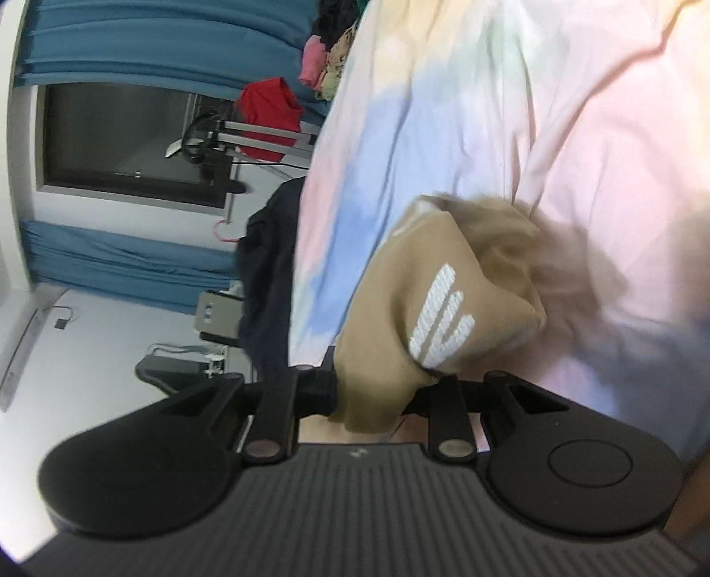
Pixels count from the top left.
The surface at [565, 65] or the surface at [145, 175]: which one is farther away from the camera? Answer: the surface at [145, 175]
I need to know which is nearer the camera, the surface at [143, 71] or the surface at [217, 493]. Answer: the surface at [217, 493]
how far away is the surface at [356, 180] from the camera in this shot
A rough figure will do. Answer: 488 millimeters
